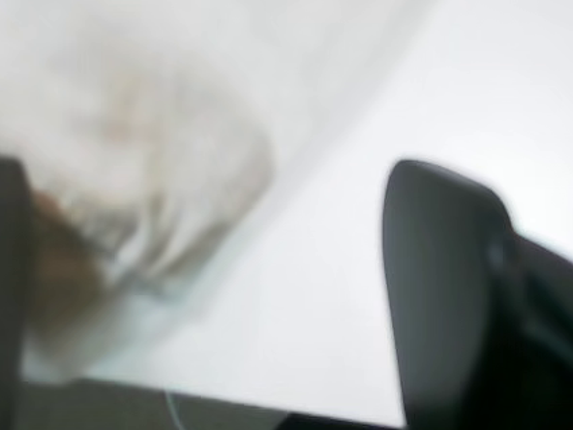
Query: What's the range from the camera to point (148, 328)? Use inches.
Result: About 5.4 inches.
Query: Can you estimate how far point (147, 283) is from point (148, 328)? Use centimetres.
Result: The distance is about 0.9 centimetres.
